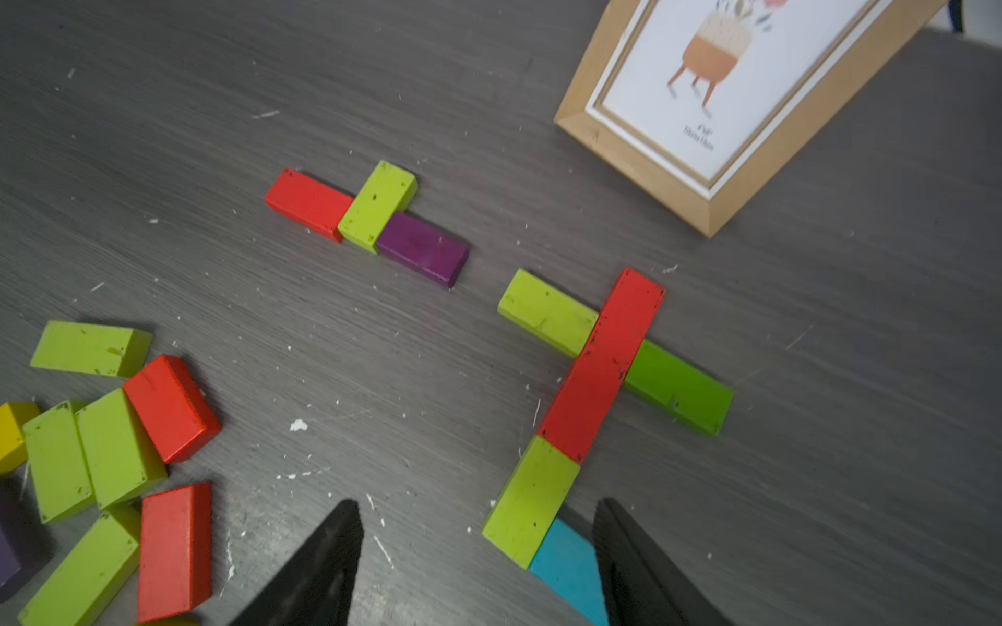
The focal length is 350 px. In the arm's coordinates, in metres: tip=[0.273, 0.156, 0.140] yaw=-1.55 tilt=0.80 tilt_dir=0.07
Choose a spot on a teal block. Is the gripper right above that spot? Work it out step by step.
Teal block: at (566, 574)
Where the gripper would land: (493, 478)
Offset right in the image ≈ 0.040 m
Offset up in the image ≈ -0.043 m
Image right, in the arm's axes = (cos(yaw), sin(yaw)) = (cos(-1.55), sin(-1.55)) = (0.021, -1.000)
Image up, in the arm's axes = (-sin(yaw), cos(yaw)) = (1.000, 0.021)
Move = offset right × image right + offset up × image up = 0.040 × (0.021, -1.000) + (-0.043) × (1.000, 0.021) = (-0.042, -0.041) m
Goal = tip + move = (0.273, 0.156) + (-0.042, -0.041) = (0.231, 0.115) m
Length of the move = √((-0.042)² + (-0.041)²) = 0.059 m
Lined up (within 0.02 m)? 0.059 ≥ 0.02, so no
